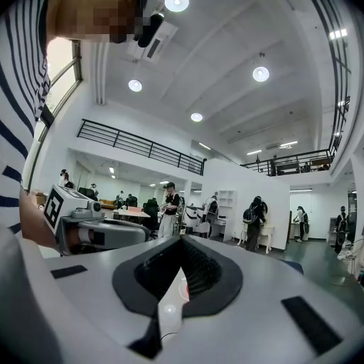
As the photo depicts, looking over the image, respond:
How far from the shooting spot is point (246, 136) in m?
5.768

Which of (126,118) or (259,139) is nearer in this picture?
(126,118)

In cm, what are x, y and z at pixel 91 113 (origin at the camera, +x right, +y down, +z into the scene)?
(-361.8, -271.0, 308.8)

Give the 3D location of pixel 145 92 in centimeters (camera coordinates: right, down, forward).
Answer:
(-164.6, -413.0, 393.7)

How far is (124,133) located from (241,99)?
5.341 metres

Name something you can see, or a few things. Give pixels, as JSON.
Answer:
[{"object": "point", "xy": [182, 239]}]

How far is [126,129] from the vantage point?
388.7 centimetres

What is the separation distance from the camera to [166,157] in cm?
480.0

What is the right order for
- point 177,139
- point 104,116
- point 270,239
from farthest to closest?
1. point 177,139
2. point 104,116
3. point 270,239

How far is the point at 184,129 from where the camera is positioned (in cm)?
525.7

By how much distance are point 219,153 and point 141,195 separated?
6.127 metres

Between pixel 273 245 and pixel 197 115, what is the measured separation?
17.585 ft

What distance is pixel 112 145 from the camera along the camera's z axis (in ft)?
11.724

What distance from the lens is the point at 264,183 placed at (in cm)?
305.0

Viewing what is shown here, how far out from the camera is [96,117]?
320.8cm

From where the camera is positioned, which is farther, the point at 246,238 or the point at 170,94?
the point at 170,94

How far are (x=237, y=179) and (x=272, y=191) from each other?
51.56 inches

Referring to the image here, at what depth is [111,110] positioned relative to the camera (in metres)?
3.537
